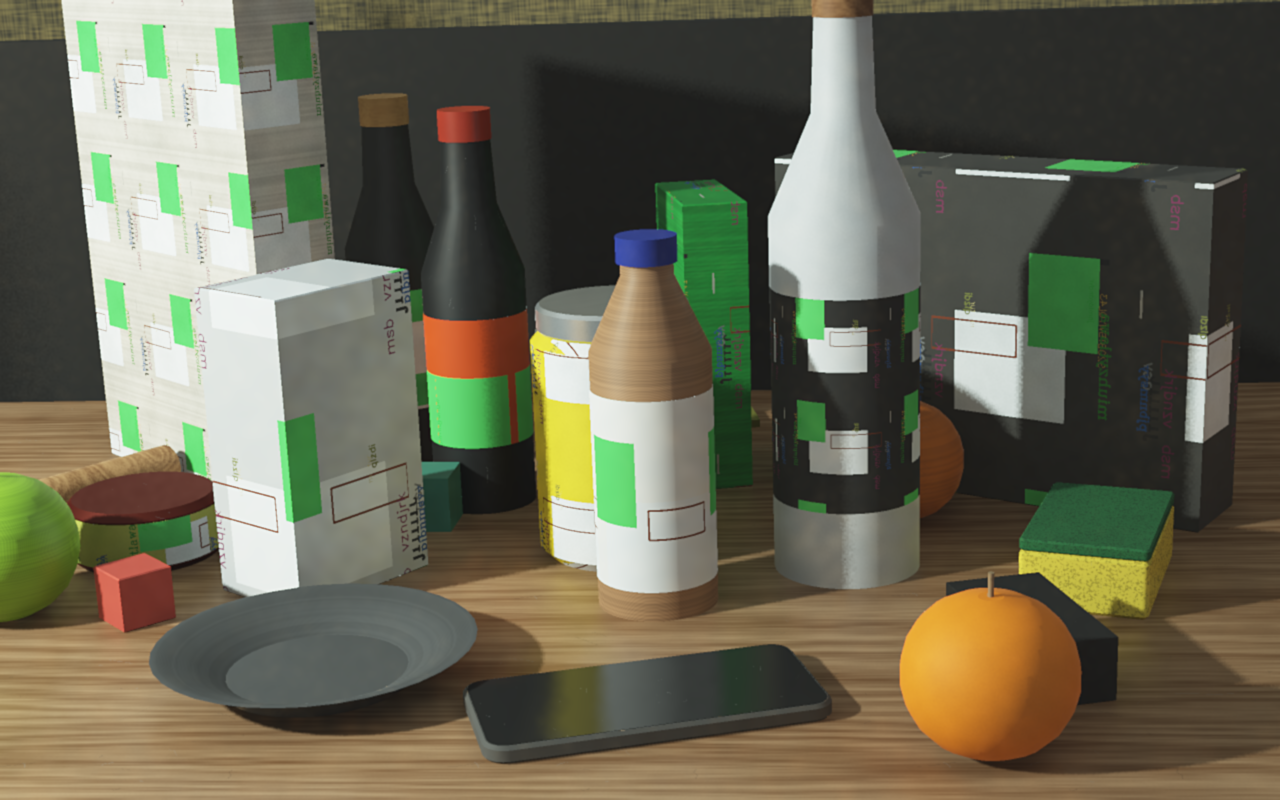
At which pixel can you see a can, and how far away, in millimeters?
(146,519), 1016 millimeters

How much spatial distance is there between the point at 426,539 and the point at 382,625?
106 mm

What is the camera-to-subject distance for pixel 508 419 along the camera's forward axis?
1.097 meters

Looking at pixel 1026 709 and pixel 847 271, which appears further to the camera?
pixel 847 271

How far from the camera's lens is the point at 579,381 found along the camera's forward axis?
3.197ft

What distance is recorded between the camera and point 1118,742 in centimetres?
78.6

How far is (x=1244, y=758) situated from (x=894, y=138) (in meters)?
0.759

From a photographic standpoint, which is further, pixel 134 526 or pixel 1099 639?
pixel 134 526

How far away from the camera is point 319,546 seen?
962mm

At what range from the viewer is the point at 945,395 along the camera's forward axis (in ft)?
3.614

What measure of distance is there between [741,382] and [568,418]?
170mm

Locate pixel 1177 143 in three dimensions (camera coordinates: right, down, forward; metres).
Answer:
(0.403, -0.192, 1.429)

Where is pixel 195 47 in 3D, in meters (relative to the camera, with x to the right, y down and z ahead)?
(-0.252, -0.199, 1.077)

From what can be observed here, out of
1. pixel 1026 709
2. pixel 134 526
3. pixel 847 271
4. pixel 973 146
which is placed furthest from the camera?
pixel 973 146

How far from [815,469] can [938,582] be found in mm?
88

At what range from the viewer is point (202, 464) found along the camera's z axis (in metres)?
1.170

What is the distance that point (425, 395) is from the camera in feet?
3.889

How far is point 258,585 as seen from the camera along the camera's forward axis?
38.44 inches

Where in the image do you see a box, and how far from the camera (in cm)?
[313, 426], 94.8 cm
